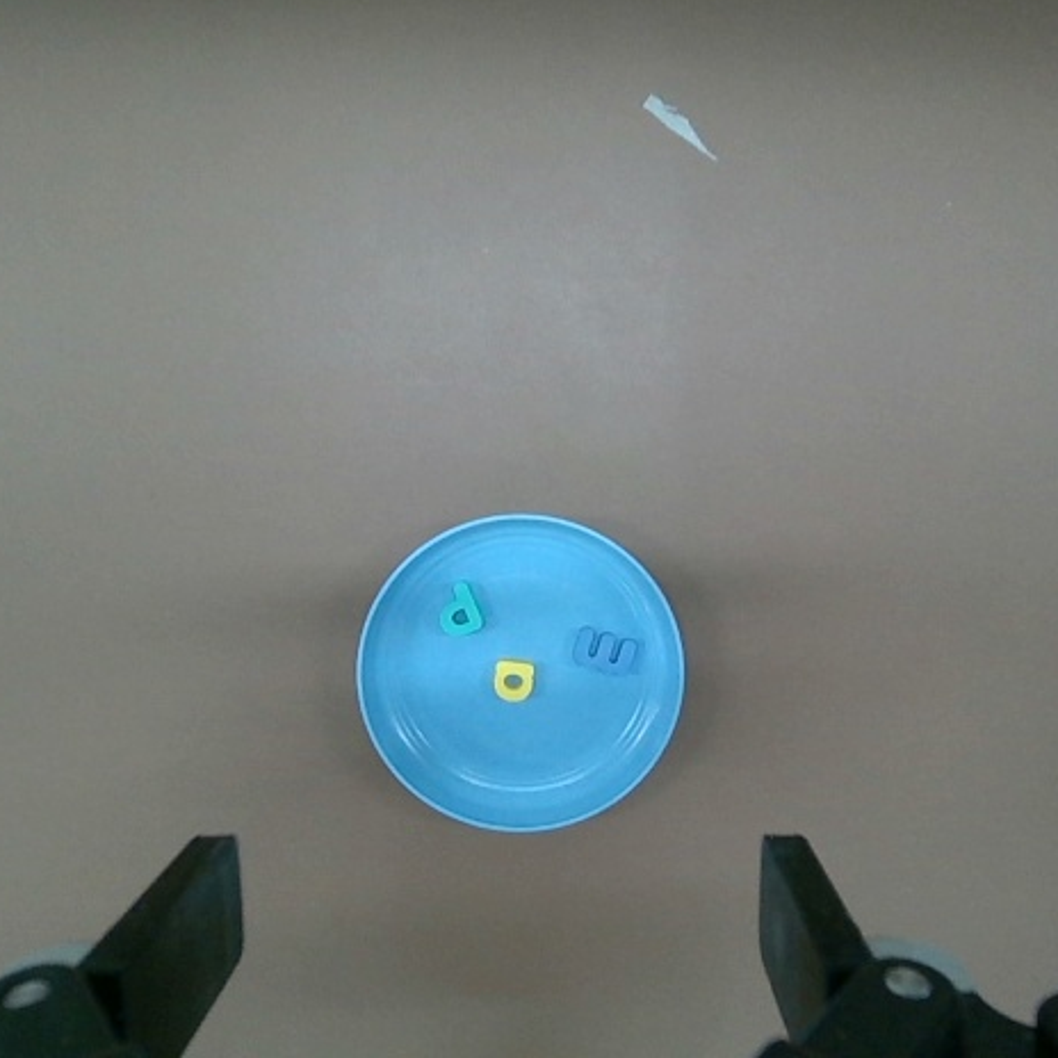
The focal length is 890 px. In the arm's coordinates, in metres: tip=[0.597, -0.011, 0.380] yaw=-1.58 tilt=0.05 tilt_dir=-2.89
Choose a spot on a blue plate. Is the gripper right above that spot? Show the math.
Blue plate: pixel (518, 646)
Spot straight below the gripper: (533, 536)
Error right in the picture ≈ -0.011 m
Error up in the picture ≈ -0.069 m
Picture right, in the arm's axes = (cos(yaw), sin(yaw)) = (cos(-1.58), sin(-1.58)) = (-0.009, -1.000)
Picture up, in the arm's axes = (-sin(yaw), cos(yaw)) = (1.000, -0.009)
Move = error right · picture right + error up · picture up = -0.011 · (-0.009, -1.000) + (-0.069) · (1.000, -0.009) = (-0.069, 0.012) m
Goal = tip + move = (0.597, -0.011) + (-0.069, 0.012) = (0.528, 0.001) m
Distance to move = √((-0.069)² + 0.012²) = 0.070 m
Lined up (within 0.02 m)? 0.070 ≥ 0.02, so no
